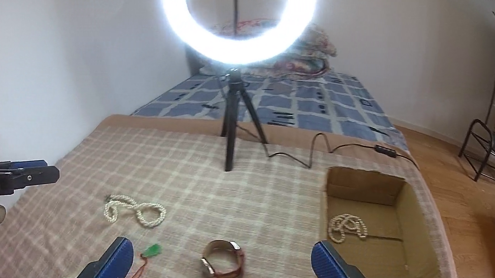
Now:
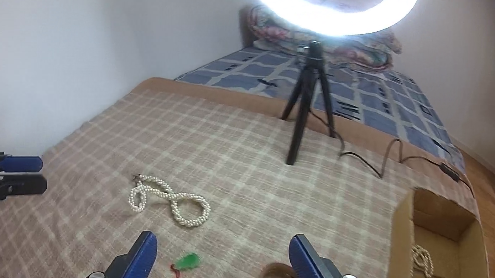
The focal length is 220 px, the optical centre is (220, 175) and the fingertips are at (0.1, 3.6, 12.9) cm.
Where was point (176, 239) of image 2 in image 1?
[142, 236]
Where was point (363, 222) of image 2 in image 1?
[292, 204]
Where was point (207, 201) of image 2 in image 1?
[163, 206]
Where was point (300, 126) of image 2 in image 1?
[231, 140]
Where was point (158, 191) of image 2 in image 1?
[125, 204]
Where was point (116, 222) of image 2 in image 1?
[97, 232]
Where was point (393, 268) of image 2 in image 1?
[320, 235]
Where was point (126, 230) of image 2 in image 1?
[104, 236]
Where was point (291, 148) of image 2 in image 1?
[226, 158]
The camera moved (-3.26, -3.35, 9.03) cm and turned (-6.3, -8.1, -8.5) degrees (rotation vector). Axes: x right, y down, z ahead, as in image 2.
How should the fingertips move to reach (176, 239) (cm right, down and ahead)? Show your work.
Match in image 1: (142, 236)
Lens distortion: small
Without the rotation = (142, 236) rotated by (6.3, 8.1, 8.5) degrees = (171, 200)
Disparity in y = 200 − 239 = -39 px
Pixels from centre = 200 − 175 = 25 px
Depth = (focal length × move down − pixels from centre × move ahead) ÷ disparity = (220 × (-3.35) − 25 × 9.03) ÷ (-39) = (-737 − 225.75) ÷ (-39) = -962.75 ÷ (-39) = 24.7 cm
Right of the camera ≈ -5.2 cm
Down from the camera ≈ 7.4 cm
From the fingertips = (right, down, depth) − fingertips = (-5.2, 7.4, 24.7) − (0.1, 3.6, 12.9) = (-5.3, 3.8, 11.8) cm
Between the fingers? no
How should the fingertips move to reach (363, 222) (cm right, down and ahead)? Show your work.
Match in image 1: (292, 204)
Lens distortion: too large to triangulate
Depth ≈ 25.2 cm
Right of the camera ≈ 19.8 cm
Down from the camera ≈ 6.5 cm
From the fingertips = (right, down, depth) − fingertips = (19.8, 6.5, 25.2) − (0.1, 3.6, 12.9) = (19.7, 2.9, 12.3) cm
Between the fingers? no
